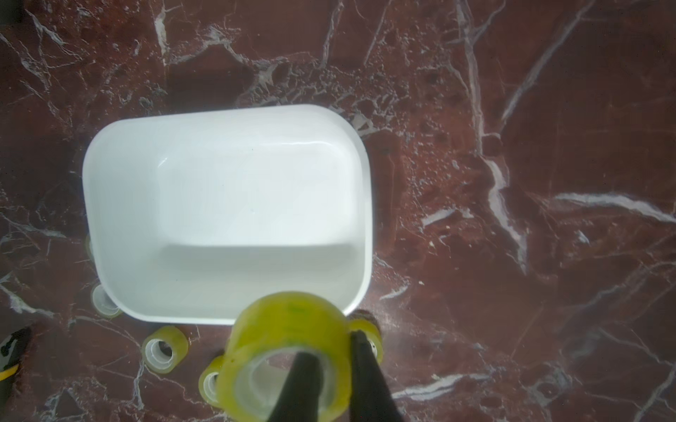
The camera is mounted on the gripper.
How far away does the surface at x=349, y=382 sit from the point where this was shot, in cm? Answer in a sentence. The estimated depth of the surface at x=349, y=382 from the camera is 8.1 cm.
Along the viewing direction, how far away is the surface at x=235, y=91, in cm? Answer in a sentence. The range from the camera to the surface at x=235, y=91 is 24.6 cm.
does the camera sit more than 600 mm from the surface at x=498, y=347 No.
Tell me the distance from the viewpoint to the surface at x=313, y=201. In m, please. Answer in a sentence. The camera sees the surface at x=313, y=201 at a depth of 0.246 m.
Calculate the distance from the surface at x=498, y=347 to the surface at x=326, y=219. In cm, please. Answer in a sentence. Taking depth into account, the surface at x=498, y=347 and the surface at x=326, y=219 are 21.9 cm apart.
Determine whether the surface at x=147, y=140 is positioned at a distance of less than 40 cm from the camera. Yes.
